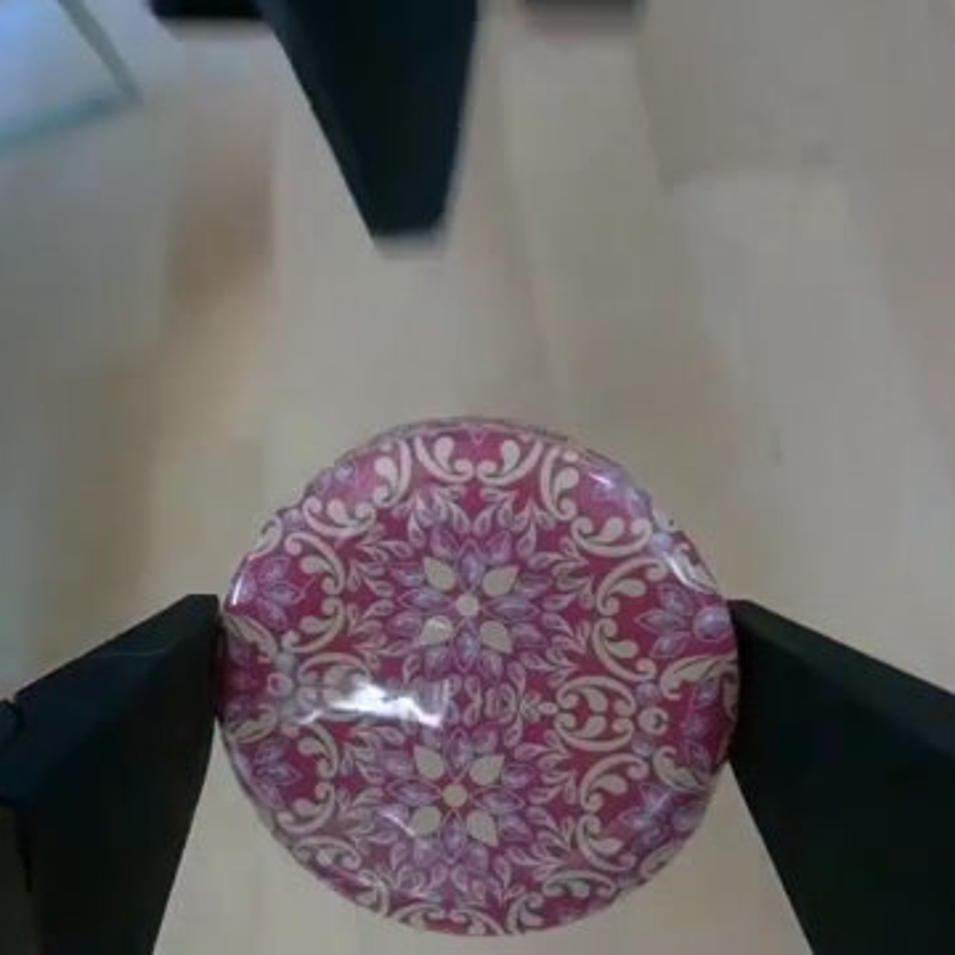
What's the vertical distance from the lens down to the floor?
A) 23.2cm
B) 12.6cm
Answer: A
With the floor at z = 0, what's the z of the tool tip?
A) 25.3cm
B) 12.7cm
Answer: B
